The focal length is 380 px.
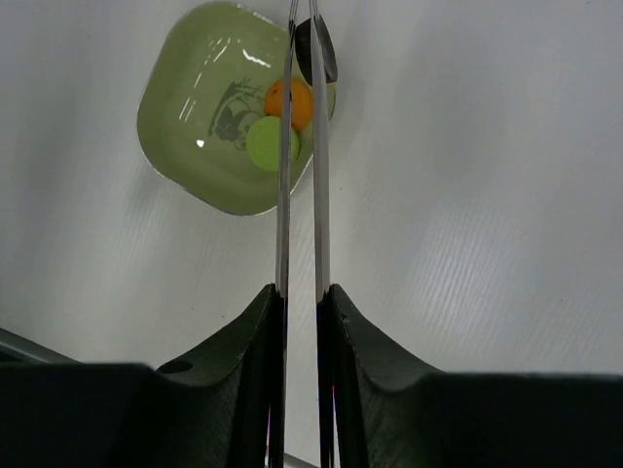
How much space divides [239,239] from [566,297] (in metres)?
0.274

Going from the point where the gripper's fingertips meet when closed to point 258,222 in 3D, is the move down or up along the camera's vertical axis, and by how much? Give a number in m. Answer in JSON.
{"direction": "up", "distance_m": 0.033}

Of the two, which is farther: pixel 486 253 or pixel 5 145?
pixel 5 145

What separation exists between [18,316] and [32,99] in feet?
0.687

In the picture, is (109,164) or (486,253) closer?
(486,253)

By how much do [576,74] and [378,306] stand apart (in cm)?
23.5

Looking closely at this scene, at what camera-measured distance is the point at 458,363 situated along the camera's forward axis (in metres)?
0.323

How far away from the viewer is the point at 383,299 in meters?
0.325

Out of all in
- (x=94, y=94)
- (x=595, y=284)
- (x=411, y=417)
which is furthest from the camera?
(x=94, y=94)

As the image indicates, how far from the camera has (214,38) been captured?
0.304 meters

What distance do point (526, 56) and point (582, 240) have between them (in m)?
0.149

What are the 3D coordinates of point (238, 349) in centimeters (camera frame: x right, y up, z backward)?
(-1.7, -2.5, -8.6)

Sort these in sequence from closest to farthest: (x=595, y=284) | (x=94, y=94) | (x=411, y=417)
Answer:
(x=411, y=417)
(x=595, y=284)
(x=94, y=94)

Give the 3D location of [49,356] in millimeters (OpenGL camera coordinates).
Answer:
(-261, -118, -375)

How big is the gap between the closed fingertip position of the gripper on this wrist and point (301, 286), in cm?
18.5

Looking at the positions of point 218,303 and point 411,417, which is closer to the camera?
point 411,417

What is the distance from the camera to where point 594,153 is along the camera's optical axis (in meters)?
0.289

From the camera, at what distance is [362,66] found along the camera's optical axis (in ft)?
0.995

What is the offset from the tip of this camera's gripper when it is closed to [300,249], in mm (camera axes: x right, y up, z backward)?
(-6, 10, -179)

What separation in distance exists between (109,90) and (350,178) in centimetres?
22.6

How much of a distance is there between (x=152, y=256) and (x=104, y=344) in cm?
10.4

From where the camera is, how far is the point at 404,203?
1.025 feet

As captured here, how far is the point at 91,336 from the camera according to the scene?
1.203 ft

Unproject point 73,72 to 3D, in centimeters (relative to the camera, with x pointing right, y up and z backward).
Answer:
(-21.1, 14.6, -33.5)

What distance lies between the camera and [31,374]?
3.4 centimetres

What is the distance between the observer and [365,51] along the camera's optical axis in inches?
11.87

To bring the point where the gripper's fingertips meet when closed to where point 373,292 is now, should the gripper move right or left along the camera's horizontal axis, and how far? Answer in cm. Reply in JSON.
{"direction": "right", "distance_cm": 5.6}
